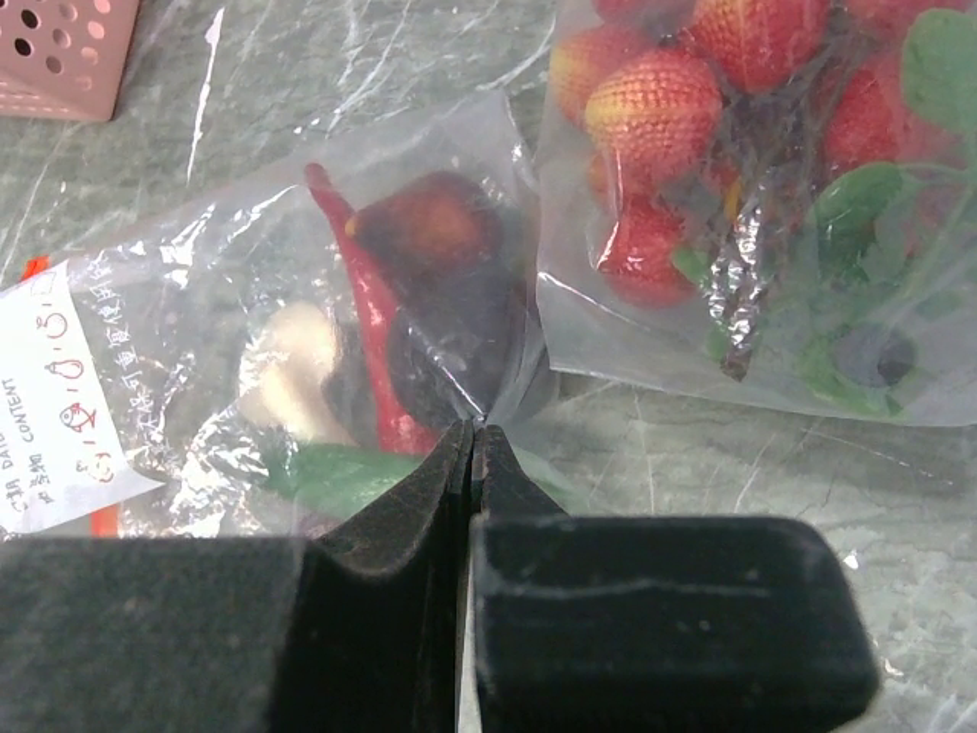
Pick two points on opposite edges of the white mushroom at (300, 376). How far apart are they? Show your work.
Real span ≈ 3.6 cm
Edges: (240, 384), (334, 372)
Span in the image = √((334 − 240)² + (384 − 372)²) = 95 px
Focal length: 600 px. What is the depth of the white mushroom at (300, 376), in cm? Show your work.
Depth = focal length × real span ÷ span in the image = 600 × 3.6 ÷ 95 = 22.7 cm
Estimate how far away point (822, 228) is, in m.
0.155
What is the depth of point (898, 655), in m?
0.196
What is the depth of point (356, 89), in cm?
29.5
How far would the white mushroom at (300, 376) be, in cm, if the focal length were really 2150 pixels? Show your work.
Depth = focal length × real span ÷ span in the image = 2150 × 3.6 ÷ 95 = 81.5 cm
